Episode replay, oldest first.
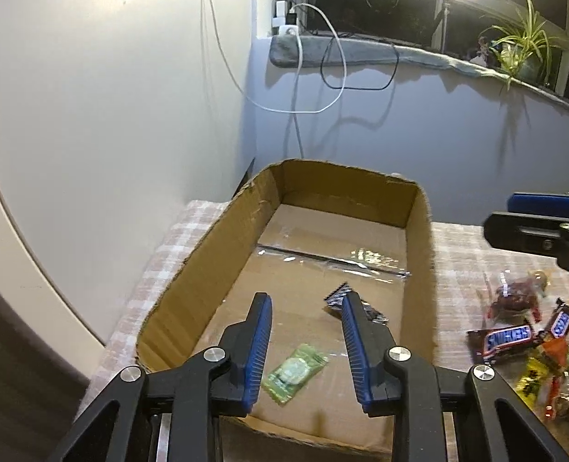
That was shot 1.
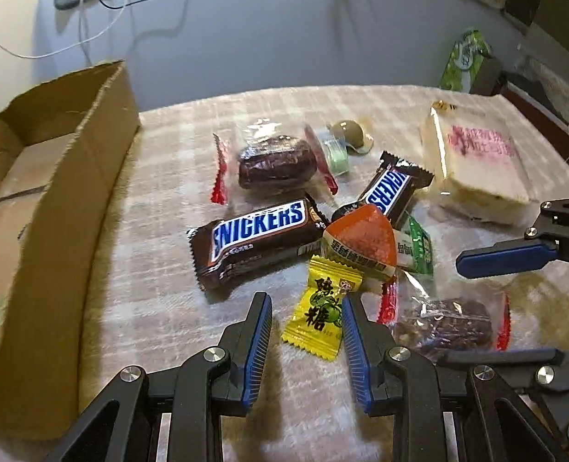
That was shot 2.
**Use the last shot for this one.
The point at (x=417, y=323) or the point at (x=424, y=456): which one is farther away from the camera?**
The point at (x=417, y=323) lies farther out.

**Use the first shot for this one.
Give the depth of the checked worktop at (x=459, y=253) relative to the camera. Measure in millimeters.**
Depth: 283mm.

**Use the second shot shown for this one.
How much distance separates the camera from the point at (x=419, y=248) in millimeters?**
148mm or so.

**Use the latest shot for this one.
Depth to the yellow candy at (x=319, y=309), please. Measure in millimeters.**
That's 132mm.

